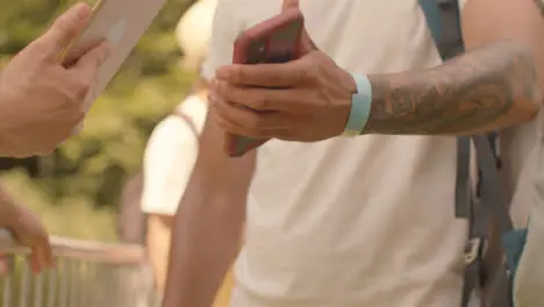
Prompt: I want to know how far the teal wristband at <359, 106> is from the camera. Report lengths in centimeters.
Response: Approx. 135.0cm

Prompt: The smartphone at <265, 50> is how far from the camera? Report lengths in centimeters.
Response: Approx. 128.7cm

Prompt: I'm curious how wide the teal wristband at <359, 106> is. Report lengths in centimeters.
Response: Approx. 1.8cm

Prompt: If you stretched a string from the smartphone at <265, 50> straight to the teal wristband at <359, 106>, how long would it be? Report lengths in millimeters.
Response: Approx. 127mm

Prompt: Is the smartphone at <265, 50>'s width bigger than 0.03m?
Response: Yes

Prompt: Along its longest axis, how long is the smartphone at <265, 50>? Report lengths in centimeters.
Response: Approx. 15.0cm

